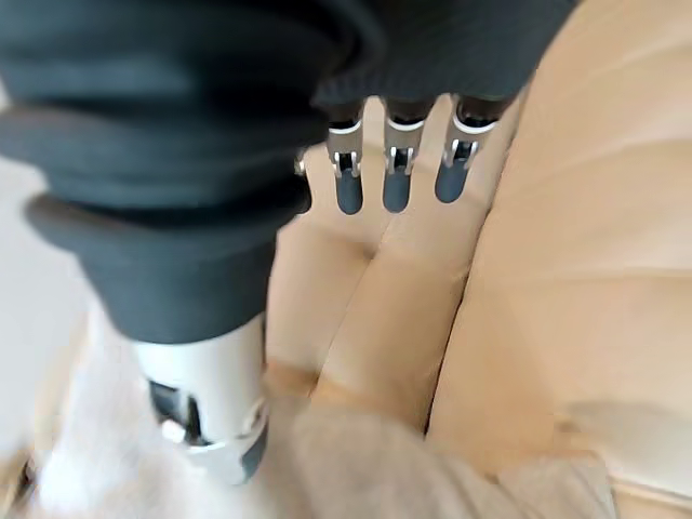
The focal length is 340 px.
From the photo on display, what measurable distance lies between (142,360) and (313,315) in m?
0.381

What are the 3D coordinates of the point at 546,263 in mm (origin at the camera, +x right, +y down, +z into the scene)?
(270, -19, 426)

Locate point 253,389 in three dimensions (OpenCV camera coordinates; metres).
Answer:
(-0.023, 0.034, 0.103)

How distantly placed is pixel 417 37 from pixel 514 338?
0.419 metres

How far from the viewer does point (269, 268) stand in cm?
7.8

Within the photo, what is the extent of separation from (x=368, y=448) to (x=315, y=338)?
247mm

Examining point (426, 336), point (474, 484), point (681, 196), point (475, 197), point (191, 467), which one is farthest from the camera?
point (475, 197)

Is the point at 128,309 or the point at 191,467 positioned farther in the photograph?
the point at 191,467

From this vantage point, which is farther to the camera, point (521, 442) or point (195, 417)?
point (521, 442)

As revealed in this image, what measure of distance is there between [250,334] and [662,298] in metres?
0.399

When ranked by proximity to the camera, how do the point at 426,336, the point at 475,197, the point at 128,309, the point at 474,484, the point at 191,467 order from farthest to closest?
1. the point at 475,197
2. the point at 426,336
3. the point at 474,484
4. the point at 191,467
5. the point at 128,309

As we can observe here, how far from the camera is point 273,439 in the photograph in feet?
0.597

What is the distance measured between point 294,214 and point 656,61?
2.147 feet

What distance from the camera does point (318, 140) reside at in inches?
2.47

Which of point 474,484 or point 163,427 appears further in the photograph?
point 474,484

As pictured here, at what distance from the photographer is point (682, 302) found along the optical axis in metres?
0.299

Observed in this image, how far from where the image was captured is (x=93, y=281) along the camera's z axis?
65mm

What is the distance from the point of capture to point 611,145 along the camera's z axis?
440mm

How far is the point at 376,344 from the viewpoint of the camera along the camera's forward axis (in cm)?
46.1

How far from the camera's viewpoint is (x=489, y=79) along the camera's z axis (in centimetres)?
7.6

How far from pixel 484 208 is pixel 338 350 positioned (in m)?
0.352

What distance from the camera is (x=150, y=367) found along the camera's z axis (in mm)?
84

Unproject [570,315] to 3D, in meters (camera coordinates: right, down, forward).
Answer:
(0.261, 0.040, 0.371)
